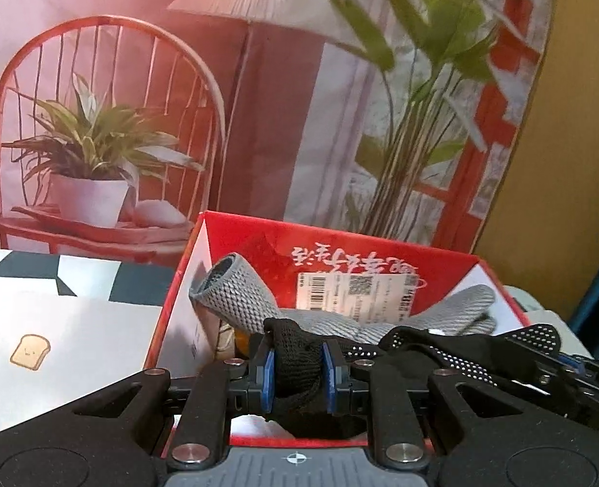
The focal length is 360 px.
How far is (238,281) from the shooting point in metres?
0.256

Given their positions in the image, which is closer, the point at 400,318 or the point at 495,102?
the point at 400,318

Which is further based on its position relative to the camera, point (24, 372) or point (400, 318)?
point (400, 318)

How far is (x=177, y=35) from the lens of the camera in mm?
406

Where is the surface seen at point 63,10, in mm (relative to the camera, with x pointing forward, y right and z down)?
(341, -330, -329)

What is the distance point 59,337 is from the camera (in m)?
0.303

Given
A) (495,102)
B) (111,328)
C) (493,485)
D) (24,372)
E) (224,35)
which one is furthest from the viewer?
(495,102)

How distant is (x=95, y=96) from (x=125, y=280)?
10.57 inches

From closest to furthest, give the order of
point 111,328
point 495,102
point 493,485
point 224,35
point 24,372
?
point 493,485, point 24,372, point 111,328, point 224,35, point 495,102

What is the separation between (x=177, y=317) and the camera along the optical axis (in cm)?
22.2

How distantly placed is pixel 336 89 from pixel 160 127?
0.259 m

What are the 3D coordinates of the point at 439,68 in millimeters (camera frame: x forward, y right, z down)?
(481, 216, -273)

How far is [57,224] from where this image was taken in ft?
1.685

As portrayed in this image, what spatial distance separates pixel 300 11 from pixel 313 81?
0.346 feet

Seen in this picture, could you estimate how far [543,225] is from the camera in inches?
23.15

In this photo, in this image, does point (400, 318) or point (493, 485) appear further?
point (400, 318)

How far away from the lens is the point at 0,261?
369 millimetres

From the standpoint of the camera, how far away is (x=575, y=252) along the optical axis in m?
0.575

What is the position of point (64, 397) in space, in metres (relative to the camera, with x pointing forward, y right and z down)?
(0.249, -0.211, 0.136)

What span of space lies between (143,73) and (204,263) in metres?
0.307

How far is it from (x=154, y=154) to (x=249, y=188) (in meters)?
0.156

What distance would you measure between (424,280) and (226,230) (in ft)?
0.701

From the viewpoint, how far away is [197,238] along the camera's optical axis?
29.2cm
